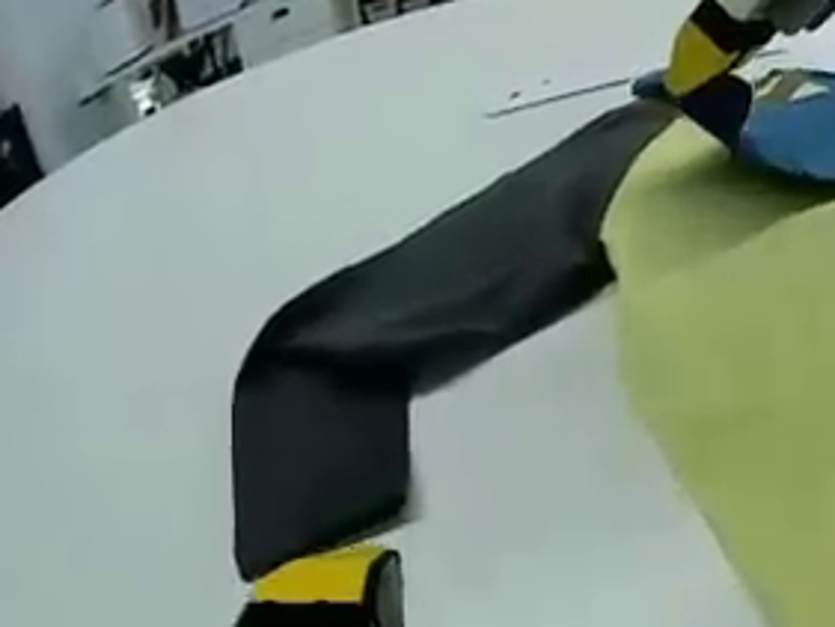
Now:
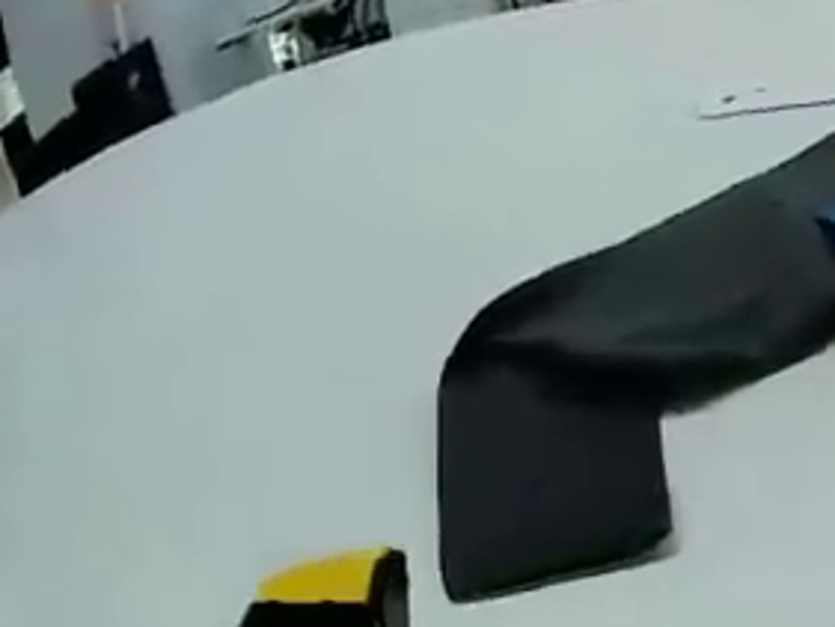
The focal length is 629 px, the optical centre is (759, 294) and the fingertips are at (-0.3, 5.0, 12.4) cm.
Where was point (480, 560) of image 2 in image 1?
[264, 545]
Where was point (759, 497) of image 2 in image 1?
[486, 462]
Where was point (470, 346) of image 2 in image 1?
[258, 355]
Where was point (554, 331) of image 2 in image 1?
[322, 331]
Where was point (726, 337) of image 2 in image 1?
[467, 317]
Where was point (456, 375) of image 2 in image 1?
[247, 383]
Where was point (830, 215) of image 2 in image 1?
[584, 192]
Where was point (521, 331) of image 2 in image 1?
[297, 336]
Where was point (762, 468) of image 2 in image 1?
[494, 435]
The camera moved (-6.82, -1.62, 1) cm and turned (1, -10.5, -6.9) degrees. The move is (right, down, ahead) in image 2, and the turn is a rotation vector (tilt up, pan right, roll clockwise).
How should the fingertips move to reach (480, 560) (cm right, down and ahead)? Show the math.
Match in image 1: (264, 545)
Lens distortion: too large to triangulate
Depth by eye ≈ 18.8 cm
Right of the camera ≈ -9.7 cm
Down from the camera ≈ 9.2 cm
From the fingertips = (right, down, depth) − fingertips = (-9.7, 9.2, 18.8) − (-0.3, 5.0, 12.4) = (-9.4, 4.2, 6.4) cm
Between the fingers? no
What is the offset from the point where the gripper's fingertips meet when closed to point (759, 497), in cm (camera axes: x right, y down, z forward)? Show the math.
Match in image 1: (486, 462)
Lens distortion: too large to triangulate
Depth by eye ≈ 21.6 cm
Right of the camera ≈ 0.0 cm
Down from the camera ≈ 7.3 cm
From the fingertips = (right, down, depth) − fingertips = (0.0, 7.3, 21.6) − (-0.3, 5.0, 12.4) = (0.3, 2.3, 9.2) cm
Between the fingers? no
